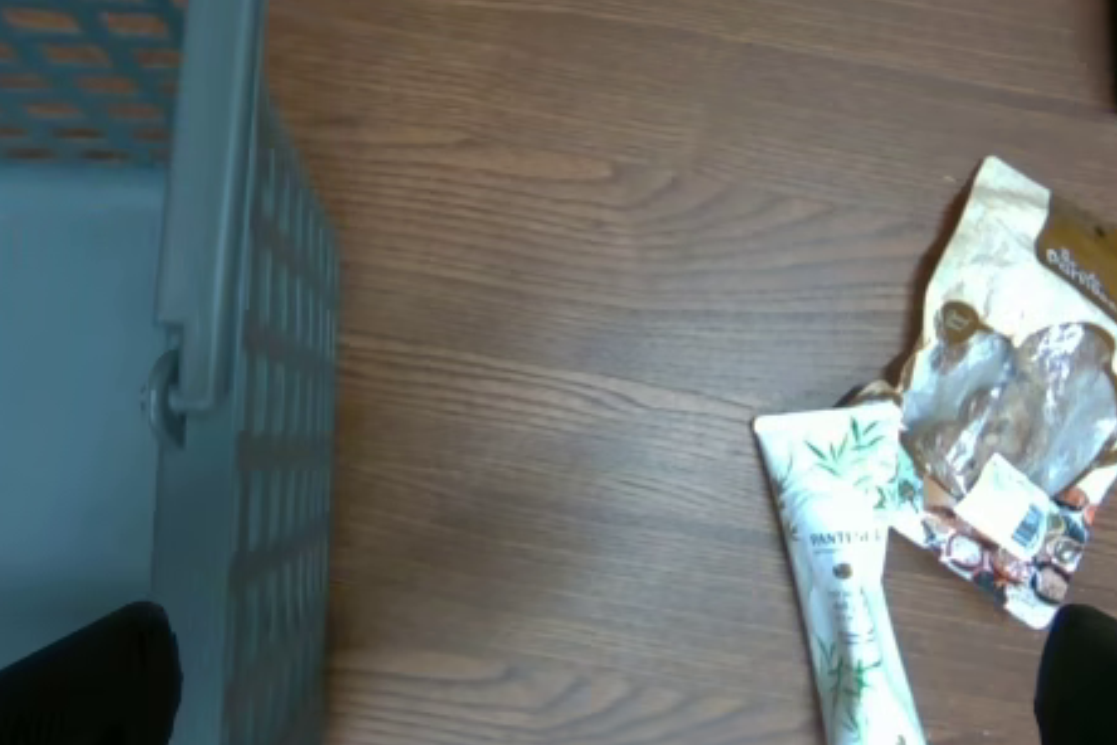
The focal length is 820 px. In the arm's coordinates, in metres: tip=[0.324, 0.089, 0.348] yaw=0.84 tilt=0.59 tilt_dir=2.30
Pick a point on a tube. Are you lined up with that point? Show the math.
Tube: pixel (846, 481)
Where the gripper would land: (543, 505)
Error right in the image: about 0.158 m
Error up in the image: about 0.014 m
Image right, in the arm's axes = (cos(yaw), sin(yaw)) = (cos(0.84), sin(0.84)) = (0.667, 0.745)
Image up, in the arm's axes = (-sin(yaw), cos(yaw)) = (-0.745, 0.667)
Move = error right * image right + error up * image up = 0.158 * (0.667, 0.745) + 0.014 * (-0.745, 0.667) = (0.095, 0.127) m
Goal = tip + move = (0.324, 0.089) + (0.095, 0.127) = (0.419, 0.216) m
Distance to move = sqrt(0.095^2 + 0.127^2) = 0.159 m
Lined up (within 0.02 m)? 0.159 >= 0.02, so no
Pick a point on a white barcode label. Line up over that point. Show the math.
White barcode label: pixel (1007, 507)
Where the gripper would land: (543, 505)
Error right in the image: about 0.247 m
Error up in the image: about 0.001 m
Image right, in the arm's axes = (cos(yaw), sin(yaw)) = (cos(0.84), sin(0.84)) = (0.667, 0.745)
Image up, in the arm's axes = (-sin(yaw), cos(yaw)) = (-0.745, 0.667)
Move = error right * image right + error up * image up = 0.247 * (0.667, 0.745) + 0.001 * (-0.745, 0.667) = (0.164, 0.185) m
Goal = tip + move = (0.324, 0.089) + (0.164, 0.185) = (0.488, 0.274) m
Distance to move = sqrt(0.164^2 + 0.185^2) = 0.247 m
Already lined up (within 0.02 m)? 0.247 >= 0.02, so no
